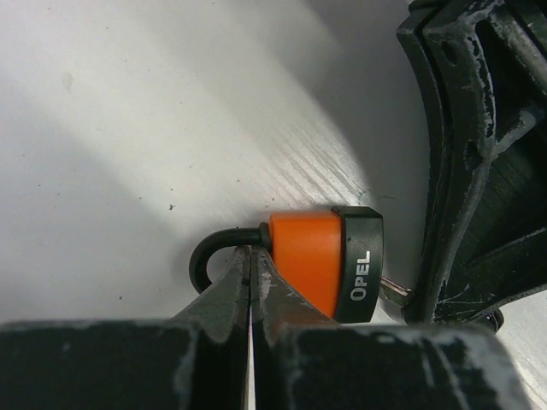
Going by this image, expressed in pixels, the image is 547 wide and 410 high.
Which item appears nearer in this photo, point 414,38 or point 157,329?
point 157,329

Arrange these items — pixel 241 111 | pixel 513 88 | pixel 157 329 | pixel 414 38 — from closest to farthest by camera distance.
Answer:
pixel 157 329, pixel 513 88, pixel 414 38, pixel 241 111

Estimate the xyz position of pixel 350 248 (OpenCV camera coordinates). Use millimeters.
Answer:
(28, 16, 137)

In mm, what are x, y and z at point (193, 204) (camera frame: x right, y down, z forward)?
(-33, 0, 151)

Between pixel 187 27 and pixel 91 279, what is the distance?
0.357 ft

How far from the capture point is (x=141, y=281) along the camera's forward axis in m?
0.148

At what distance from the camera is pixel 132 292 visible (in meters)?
0.148

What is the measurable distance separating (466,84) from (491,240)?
5.9 centimetres

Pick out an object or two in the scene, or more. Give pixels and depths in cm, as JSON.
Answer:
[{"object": "orange padlock", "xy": [306, 259], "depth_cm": 13.8}]

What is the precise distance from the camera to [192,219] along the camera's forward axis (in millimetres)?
151

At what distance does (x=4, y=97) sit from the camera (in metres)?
0.136

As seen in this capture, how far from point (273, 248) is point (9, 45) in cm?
12.7

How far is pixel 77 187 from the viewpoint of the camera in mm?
142

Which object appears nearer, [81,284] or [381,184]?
[81,284]

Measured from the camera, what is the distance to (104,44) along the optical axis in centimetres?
14.2

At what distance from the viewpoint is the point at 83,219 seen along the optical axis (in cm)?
14.3

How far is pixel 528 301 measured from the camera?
0.594 ft

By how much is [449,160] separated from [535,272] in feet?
0.176
